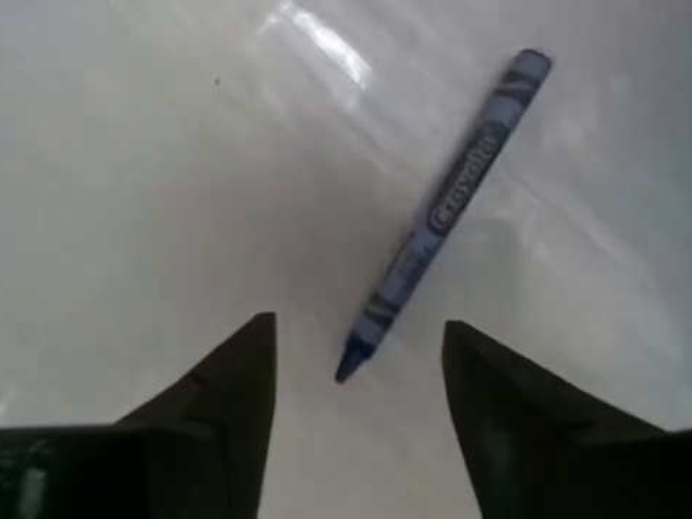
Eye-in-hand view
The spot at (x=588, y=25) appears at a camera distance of 11 cm.
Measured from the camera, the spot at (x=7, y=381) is 11 cm away.
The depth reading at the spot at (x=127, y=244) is 11 cm.
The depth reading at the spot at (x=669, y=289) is 12 cm.
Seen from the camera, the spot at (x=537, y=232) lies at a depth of 11 cm.
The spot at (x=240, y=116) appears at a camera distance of 11 cm.
